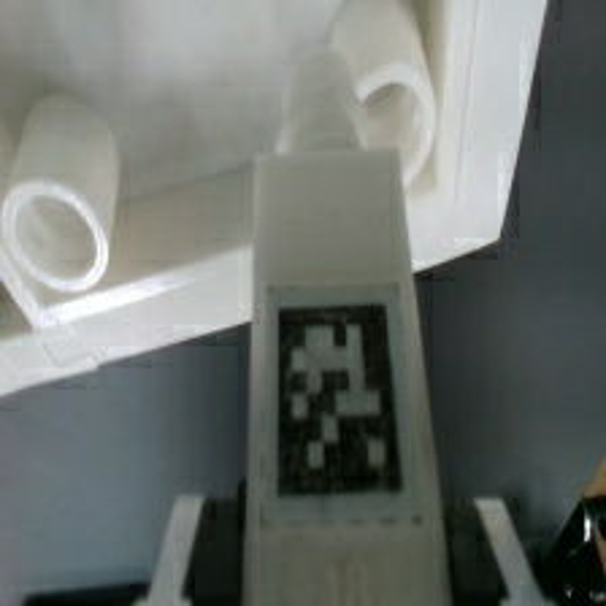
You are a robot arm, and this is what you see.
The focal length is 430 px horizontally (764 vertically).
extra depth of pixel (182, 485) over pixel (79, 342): 14.4 cm
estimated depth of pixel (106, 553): 37.1 cm
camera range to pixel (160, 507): 33.8 cm
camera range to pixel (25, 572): 37.5 cm
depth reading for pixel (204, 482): 32.6 cm
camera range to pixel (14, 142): 15.9 cm
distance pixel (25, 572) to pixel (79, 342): 27.7 cm
